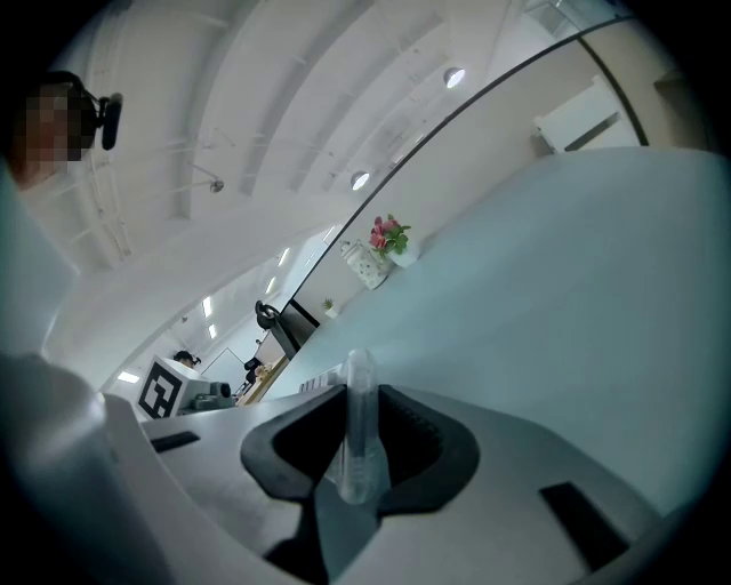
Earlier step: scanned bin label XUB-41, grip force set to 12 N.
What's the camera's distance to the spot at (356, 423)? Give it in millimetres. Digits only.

90

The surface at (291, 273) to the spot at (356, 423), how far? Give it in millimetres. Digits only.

6007

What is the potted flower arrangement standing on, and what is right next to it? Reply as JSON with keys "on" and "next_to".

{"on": "pale tabletop", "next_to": "white patterned jar"}

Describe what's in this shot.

A wrist or hand-held gripper camera view over a pale tabletop in a white-ceilinged room, with a clear object between the jaws, some decor along a partition, and a person wearing a headset at the upper left.

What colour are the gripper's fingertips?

The gripper's fingertips are black.

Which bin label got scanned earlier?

The scanned bin label was XUB-41.

